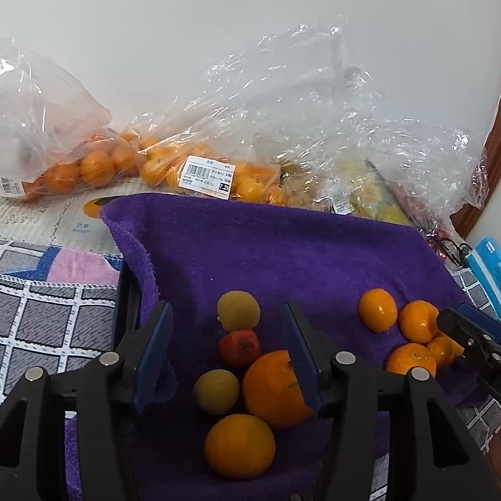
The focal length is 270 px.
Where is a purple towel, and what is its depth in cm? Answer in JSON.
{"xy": [275, 251], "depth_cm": 23.6}
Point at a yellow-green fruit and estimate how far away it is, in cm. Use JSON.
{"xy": [238, 311], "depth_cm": 15.9}
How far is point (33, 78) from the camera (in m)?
0.12
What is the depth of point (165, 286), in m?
0.18
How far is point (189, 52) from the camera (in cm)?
26.3
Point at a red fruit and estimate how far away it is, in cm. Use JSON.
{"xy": [239, 348], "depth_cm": 14.0}
